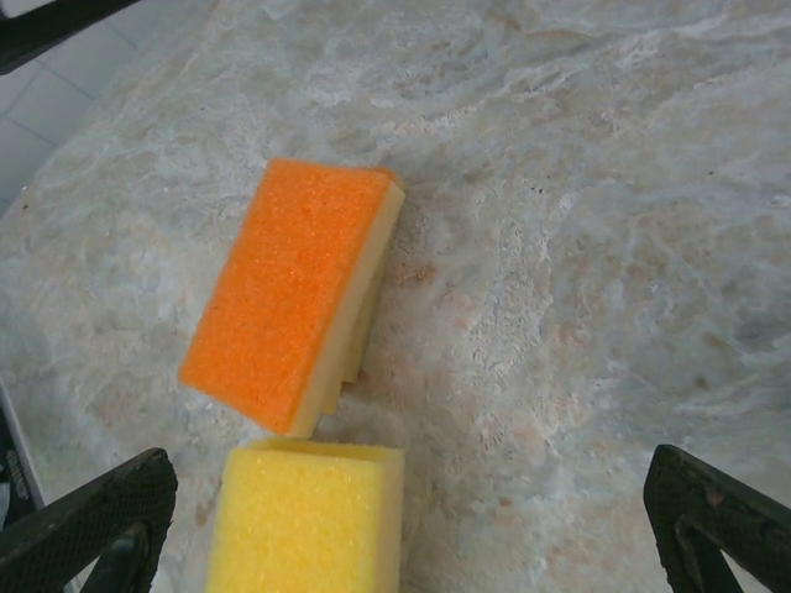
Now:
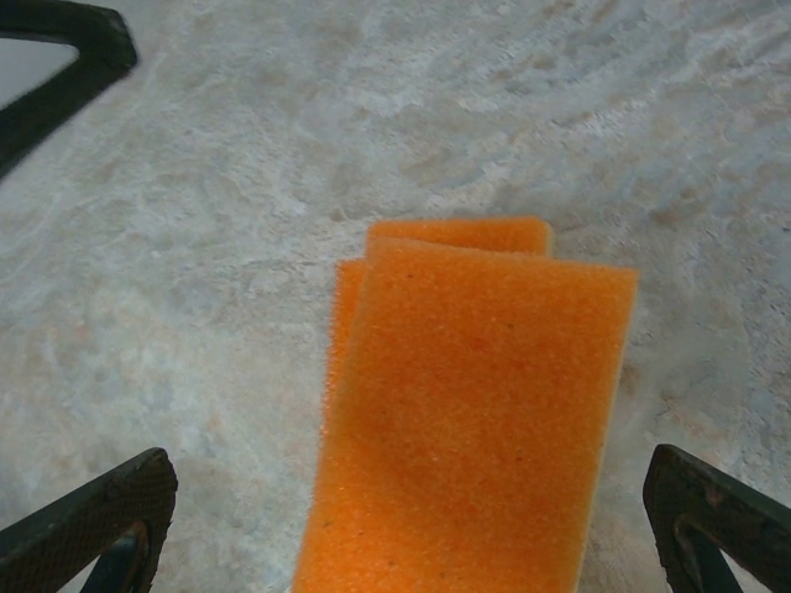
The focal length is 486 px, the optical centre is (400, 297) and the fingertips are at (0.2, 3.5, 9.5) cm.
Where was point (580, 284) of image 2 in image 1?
[362, 183]
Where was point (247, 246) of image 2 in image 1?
[226, 186]
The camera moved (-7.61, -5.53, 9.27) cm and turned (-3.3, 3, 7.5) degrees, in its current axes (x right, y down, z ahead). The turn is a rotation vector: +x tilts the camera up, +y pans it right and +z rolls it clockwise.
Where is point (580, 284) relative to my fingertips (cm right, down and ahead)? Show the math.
Match in image 1: (362, 183)
Lens distortion: small
Corrected for the turn = (362, 183) rotated by (3.3, -3, -7.5) degrees = (319, 160)
Shift in x = 319 - 580 = -261 px
Pixels from centre = 319 - 400 = -81 px
Depth = (focal length × move right - pixels from centre × move ahead) / shift = (486 × (-7.61) - (-81) × 9.27) / (-261) = (-3698.46 - (-750.87)) / (-261) = -2947.59 / (-261) = 11.3 cm
Right of the camera = (x - centre x) × depth / focal length = (580 - 400) × 11.3 / 486 = 4.2 cm
Down from the camera = (y - centre y) × depth / focal length = (284 - 297) × 11.3 / 486 = -0.3 cm
From the fingertips = (right, down, depth) - fingertips = (4.2, -0.3, 11.3) - (0.2, 3.5, 9.5) = (4.0, -3.8, 1.8) cm
Between the fingers? no
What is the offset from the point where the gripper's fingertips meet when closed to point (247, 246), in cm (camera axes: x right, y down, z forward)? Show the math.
Match in image 1: (226, 186)
Lens distortion: small
Corrected for the turn = (226, 186) rotated by (3.3, -3, -7.5) degrees = (179, 180)
Shift in x = 179 - 247 = -68 px
Pixels from centre = 179 - 400 = -221 px
Depth = (focal length × move right - pixels from centre × move ahead) / shift = (486 × (-7.61) - (-221) × 9.27) / (-68) = (-3698.46 - (-2048.67)) / (-68) = -1649.79 / (-68) = 24.3 cm
Right of the camera = (x - centre x) × depth / focal length = (247 - 400) × 24.3 / 486 = -7.7 cm
Down from the camera = (y - centre y) × depth / focal length = (246 - 297) × 24.3 / 486 = -2.5 cm
From the fingertips = (right, down, depth) - fingertips = (-7.7, -2.5, 24.3) - (0.2, 3.5, 9.5) = (-7.9, -6.0, 14.8) cm
Between the fingers? no
